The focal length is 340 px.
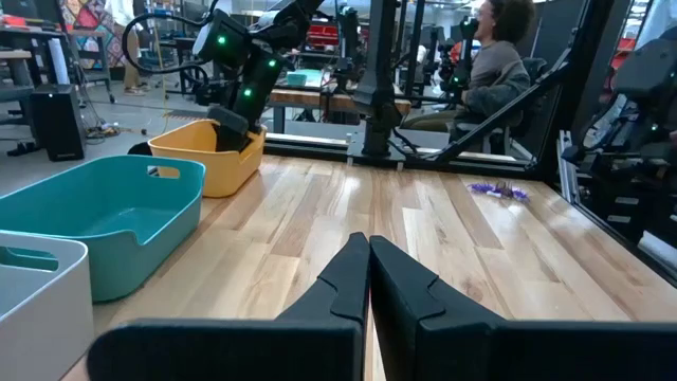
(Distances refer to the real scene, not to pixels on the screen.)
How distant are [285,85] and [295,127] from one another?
33.3 centimetres

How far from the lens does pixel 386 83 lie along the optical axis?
695mm

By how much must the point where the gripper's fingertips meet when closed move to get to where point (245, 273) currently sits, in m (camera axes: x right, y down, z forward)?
(-0.114, 0.069, 0.265)

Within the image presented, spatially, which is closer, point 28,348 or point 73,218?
point 28,348

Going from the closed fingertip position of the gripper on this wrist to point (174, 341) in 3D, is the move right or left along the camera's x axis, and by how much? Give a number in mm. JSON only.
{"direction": "left", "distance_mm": 27}

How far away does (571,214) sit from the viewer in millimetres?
579

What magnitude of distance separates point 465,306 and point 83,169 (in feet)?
1.600

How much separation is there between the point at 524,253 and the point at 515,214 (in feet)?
0.419

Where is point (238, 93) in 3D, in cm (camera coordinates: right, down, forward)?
(-16.3, -15.8, 54.4)

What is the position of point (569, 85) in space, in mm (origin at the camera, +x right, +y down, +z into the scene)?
(441, -208, 653)

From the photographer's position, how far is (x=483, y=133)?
27.78 inches

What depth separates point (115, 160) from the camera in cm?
45.1

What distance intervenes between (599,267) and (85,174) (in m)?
0.653

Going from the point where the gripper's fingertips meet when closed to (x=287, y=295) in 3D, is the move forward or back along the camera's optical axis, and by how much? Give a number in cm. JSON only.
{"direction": "forward", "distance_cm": 23.7}

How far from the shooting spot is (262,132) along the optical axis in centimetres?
66.1

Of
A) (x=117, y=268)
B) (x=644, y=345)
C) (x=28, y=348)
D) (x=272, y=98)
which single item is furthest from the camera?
(x=272, y=98)

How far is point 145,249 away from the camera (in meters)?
0.330

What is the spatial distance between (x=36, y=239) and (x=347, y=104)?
1.560 m

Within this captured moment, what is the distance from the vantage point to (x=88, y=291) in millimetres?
263

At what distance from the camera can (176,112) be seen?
4495 millimetres

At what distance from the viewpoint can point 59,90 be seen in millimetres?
2851

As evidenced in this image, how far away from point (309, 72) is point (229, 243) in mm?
1949

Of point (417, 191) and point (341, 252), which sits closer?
point (341, 252)

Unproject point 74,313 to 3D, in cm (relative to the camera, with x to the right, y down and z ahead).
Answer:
(-19.7, 9.0, 25.1)

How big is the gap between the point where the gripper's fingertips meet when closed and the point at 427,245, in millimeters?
366

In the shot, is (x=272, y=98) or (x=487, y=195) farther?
(x=272, y=98)

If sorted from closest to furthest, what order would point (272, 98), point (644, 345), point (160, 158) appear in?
point (644, 345) → point (160, 158) → point (272, 98)
